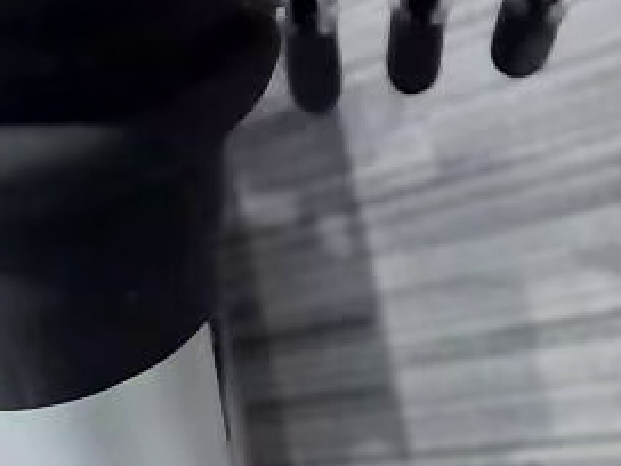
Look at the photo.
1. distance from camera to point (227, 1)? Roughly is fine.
Maybe 62 mm.
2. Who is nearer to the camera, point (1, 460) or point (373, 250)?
Point (1, 460) is closer.
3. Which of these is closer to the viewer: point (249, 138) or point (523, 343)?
Point (523, 343) sits closer.
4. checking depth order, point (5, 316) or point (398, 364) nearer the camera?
Point (5, 316) sits closer.
